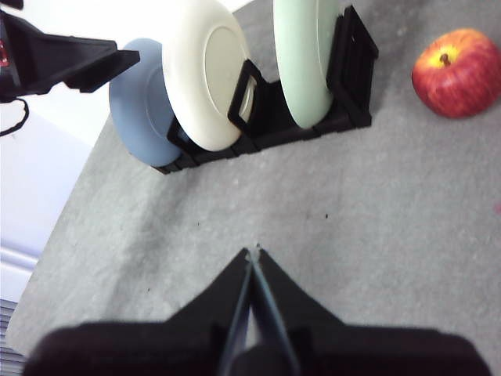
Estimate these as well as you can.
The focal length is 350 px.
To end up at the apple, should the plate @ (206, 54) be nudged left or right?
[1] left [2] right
2
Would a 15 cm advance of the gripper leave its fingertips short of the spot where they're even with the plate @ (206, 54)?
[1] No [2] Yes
2
